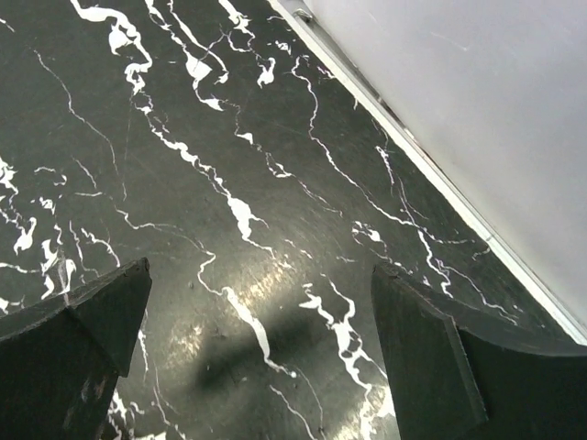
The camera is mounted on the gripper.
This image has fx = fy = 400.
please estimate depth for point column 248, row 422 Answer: Close to 8.8 inches.
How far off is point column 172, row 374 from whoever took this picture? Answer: Point column 172, row 374 sits about 9.0 inches away.
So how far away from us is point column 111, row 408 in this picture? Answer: 8.5 inches.
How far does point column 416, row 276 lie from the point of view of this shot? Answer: 9.8 inches, roughly.
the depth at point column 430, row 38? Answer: Around 8.9 inches.
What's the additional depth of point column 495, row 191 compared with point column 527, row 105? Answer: by 2.3 inches
